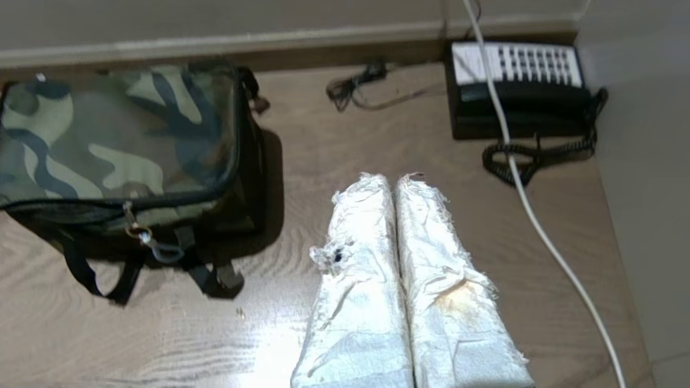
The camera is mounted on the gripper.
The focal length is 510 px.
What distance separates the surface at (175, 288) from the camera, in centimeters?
73.3 centimeters, roughly.

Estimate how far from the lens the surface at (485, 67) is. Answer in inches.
31.7 inches.

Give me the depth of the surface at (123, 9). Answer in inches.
The depth is 30.5 inches.

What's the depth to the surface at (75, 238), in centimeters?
I'd estimate 62.4 centimeters.

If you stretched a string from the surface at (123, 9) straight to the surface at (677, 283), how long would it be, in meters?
My estimate is 0.842 meters.

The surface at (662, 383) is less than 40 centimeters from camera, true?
no

